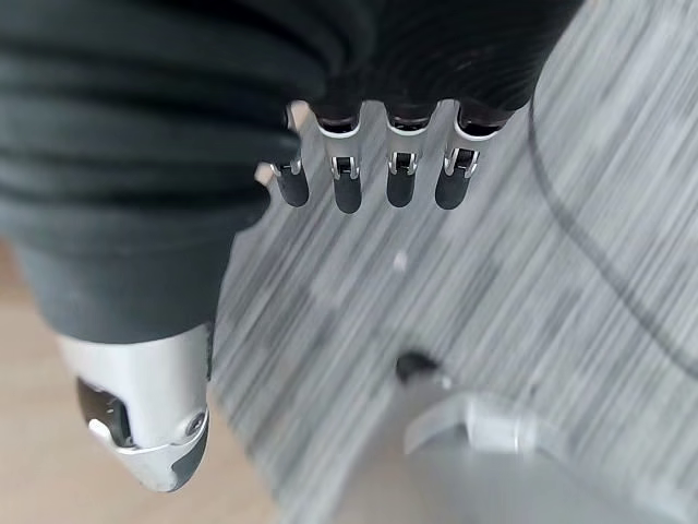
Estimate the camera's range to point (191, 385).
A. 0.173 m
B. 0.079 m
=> B. 0.079 m
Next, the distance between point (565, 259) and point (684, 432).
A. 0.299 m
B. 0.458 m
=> A. 0.299 m
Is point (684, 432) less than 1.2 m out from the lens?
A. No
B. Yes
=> B. Yes
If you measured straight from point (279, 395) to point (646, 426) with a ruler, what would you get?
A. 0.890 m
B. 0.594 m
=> B. 0.594 m
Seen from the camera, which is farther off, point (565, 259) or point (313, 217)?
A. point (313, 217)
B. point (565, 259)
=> A. point (313, 217)
